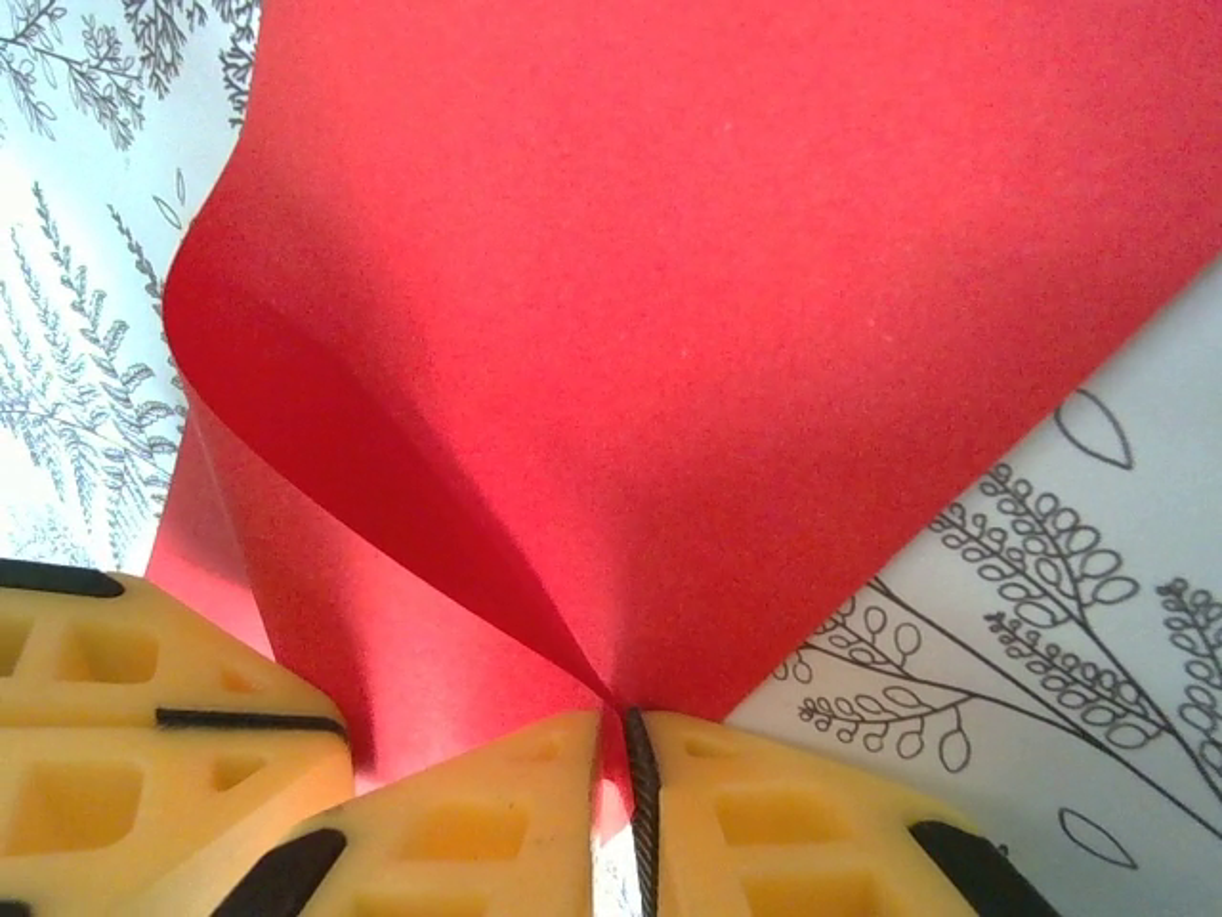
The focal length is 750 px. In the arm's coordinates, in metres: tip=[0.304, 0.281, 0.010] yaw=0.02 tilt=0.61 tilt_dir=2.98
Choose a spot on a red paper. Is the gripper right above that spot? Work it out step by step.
Red paper: pixel (613, 319)
Spot straight below the gripper: (626, 742)
Offset right in the image ≈ 0.000 m
Offset up in the image ≈ 0.053 m
Image right, in the arm's axes = (cos(yaw), sin(yaw)) = (cos(0.02), sin(0.02)) = (1.000, 0.020)
Image up, in the arm's axes = (-sin(yaw), cos(yaw)) = (-0.020, 1.000)
Move = offset right × image right + offset up × image up = 0.000 × (1.000, 0.020) + 0.053 × (-0.020, 1.000) = (-0.001, 0.053) m
New position = tip + move = (0.304, 0.281) + (-0.001, 0.053) = (0.303, 0.334) m
Distance to move = √((-0.001)² + 0.053²) = 0.053 m
Lined up (within 0.02 m)? 0.053 ≥ 0.02, so no
